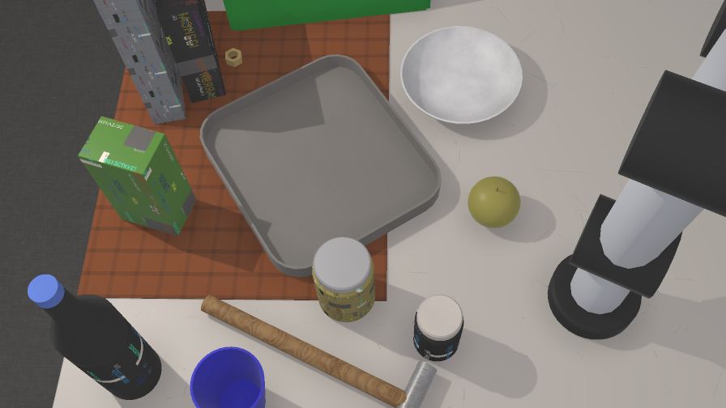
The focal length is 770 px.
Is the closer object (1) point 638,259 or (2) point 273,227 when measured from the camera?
(1) point 638,259

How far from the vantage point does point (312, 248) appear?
109.8cm

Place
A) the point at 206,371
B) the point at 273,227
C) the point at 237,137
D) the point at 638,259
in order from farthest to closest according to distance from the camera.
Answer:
the point at 237,137
the point at 273,227
the point at 206,371
the point at 638,259

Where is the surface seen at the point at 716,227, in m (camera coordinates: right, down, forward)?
(0.505, 0.034, 1.097)

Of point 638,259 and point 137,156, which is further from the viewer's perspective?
point 137,156

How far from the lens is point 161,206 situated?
40.83 inches

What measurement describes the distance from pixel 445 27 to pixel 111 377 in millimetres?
764

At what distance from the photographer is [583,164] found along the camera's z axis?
1.153 meters

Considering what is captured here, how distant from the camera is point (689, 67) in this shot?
4.036 feet

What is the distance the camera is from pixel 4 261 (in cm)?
207.4

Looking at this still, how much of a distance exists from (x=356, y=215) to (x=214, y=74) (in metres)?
0.315

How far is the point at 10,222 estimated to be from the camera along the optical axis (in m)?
2.129

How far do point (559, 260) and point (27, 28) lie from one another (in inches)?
80.04

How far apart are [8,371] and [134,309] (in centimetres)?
106.8

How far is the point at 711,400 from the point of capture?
98.3 centimetres

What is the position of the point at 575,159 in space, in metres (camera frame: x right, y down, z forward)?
(0.321, -0.068, 1.158)

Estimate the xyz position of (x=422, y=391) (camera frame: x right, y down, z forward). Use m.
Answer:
(0.076, 0.238, 0.976)

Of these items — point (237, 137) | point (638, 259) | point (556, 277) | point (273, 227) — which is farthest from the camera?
point (237, 137)

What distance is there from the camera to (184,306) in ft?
3.507

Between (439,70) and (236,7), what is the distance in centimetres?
34.6

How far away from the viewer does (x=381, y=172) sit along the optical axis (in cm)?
115.3

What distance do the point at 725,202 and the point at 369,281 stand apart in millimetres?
480

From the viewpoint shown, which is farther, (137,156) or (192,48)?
(192,48)
